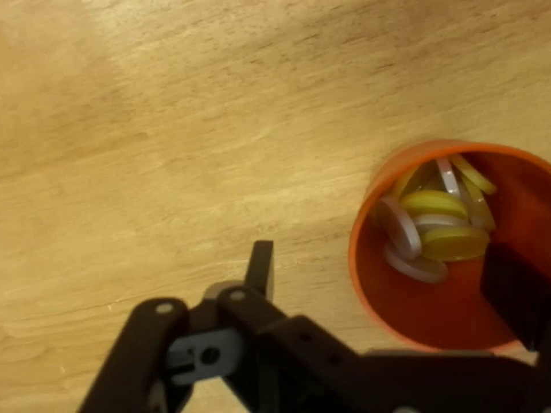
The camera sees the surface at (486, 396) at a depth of 3.2 inches.
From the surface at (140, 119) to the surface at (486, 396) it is 8.4 inches.
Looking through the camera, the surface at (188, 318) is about 4.4 inches away.
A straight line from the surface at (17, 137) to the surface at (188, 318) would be 7.9 inches long.
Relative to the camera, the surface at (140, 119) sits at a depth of 9.3 inches.
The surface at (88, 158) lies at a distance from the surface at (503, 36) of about 9.0 inches.
